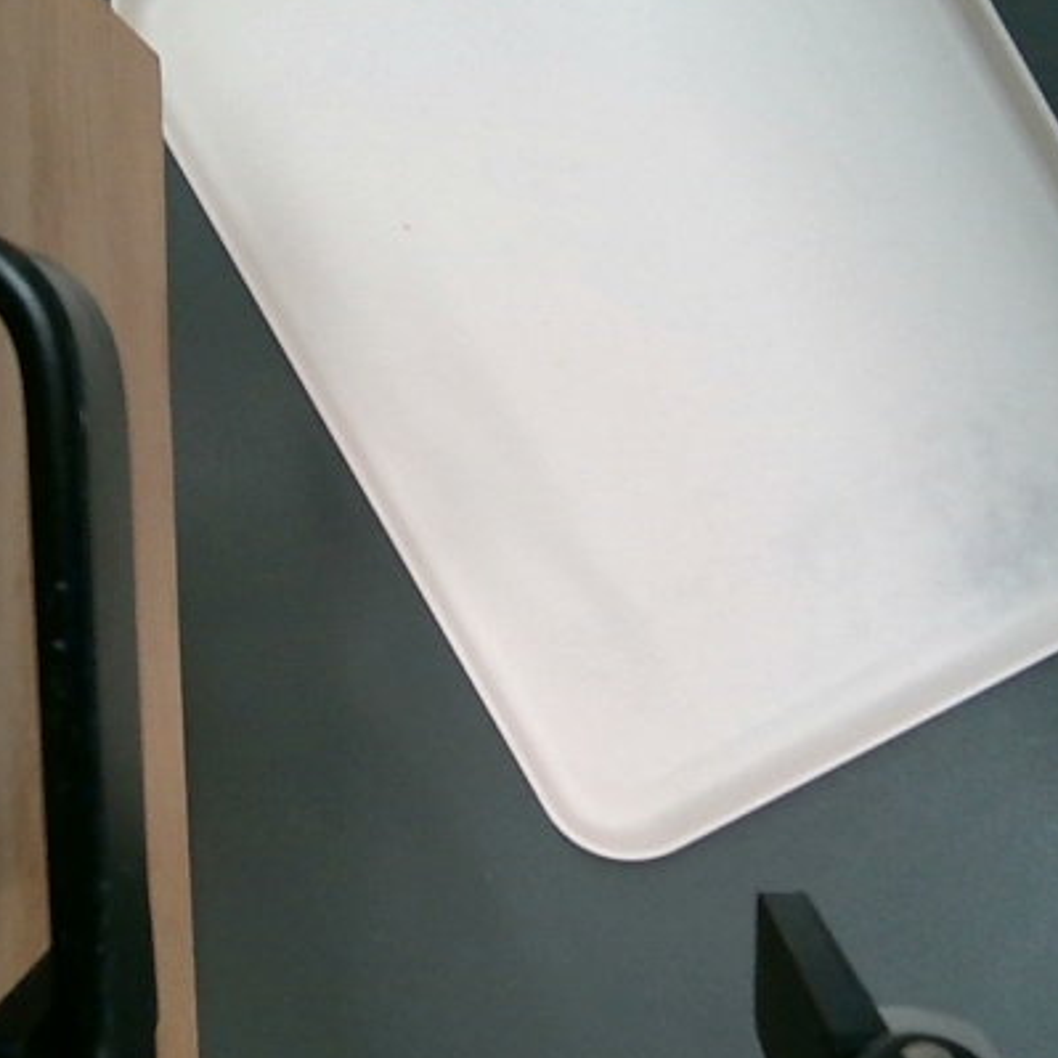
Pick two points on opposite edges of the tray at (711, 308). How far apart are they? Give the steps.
Actual span ≈ 26.8 cm
Opposite edges: (337, 441), (1019, 62)
Span in pixels = √((1019 - 337)² + (441 - 62)²) = 780 px
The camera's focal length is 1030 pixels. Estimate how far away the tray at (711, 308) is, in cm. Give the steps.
Distance = focal length · actual span / span in pixels = 1030 · 26.8 / 780 = 35.4 cm
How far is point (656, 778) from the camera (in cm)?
37.6
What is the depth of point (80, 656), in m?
0.114
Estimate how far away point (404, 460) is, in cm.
37.5
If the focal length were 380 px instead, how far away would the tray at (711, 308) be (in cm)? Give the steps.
Distance = focal length · actual span / span in pixels = 380 · 26.8 / 780 = 13.1 cm
